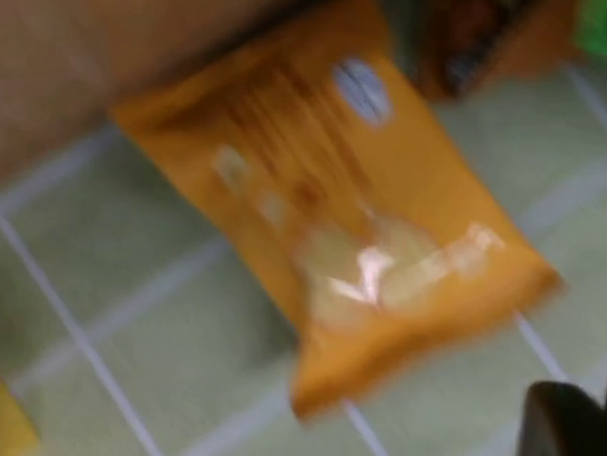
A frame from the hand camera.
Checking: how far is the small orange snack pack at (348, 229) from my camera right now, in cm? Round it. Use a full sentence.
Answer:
The small orange snack pack at (348, 229) has a depth from the camera of 18 centimetres.
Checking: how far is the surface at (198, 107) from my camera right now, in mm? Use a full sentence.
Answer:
The camera is separated from the surface at (198, 107) by 194 millimetres.
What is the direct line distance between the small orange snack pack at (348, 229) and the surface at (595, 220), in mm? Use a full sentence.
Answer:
The surface at (595, 220) lies at a distance from the small orange snack pack at (348, 229) of about 70 millimetres.
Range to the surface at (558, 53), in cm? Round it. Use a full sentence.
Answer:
The surface at (558, 53) lies at roughly 21 centimetres from the camera.
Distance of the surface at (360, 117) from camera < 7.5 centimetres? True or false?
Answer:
False.
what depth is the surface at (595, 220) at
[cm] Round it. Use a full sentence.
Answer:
In this image, the depth of the surface at (595, 220) is roughly 21 centimetres.
